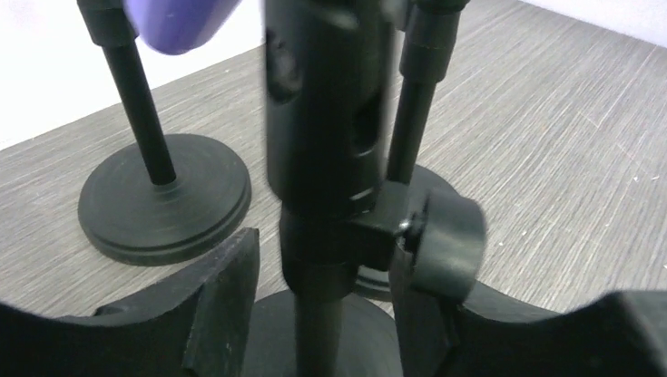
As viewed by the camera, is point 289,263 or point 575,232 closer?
point 289,263

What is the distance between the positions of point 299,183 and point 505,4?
611mm

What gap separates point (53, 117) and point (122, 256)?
0.18 metres

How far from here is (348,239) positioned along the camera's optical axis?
0.275 ft

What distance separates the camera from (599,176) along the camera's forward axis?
0.31 meters

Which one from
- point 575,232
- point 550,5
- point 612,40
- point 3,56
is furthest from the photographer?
point 550,5

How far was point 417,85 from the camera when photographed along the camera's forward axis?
181 mm

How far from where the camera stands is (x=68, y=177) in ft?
0.92

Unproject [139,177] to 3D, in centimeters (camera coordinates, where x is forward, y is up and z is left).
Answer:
(25.9, 0.8, 13.0)

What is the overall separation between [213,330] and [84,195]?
0.22 metres

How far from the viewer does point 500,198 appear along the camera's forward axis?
0.954 feet

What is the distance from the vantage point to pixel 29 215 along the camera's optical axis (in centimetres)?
25.5

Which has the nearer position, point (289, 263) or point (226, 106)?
point (289, 263)

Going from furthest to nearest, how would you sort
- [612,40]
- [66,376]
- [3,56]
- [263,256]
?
[612,40] → [3,56] → [263,256] → [66,376]

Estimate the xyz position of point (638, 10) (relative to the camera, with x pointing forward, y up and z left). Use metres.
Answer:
(0.510, 0.232, -0.397)

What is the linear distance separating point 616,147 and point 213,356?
0.38 metres

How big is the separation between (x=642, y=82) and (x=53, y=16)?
575mm

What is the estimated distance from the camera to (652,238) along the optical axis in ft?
0.89

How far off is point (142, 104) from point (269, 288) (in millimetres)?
126

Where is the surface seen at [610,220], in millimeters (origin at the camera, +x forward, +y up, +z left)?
(282, -23, -199)

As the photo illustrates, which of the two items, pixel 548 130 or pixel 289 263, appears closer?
pixel 289 263

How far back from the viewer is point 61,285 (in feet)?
0.73

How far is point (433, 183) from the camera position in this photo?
0.28 metres
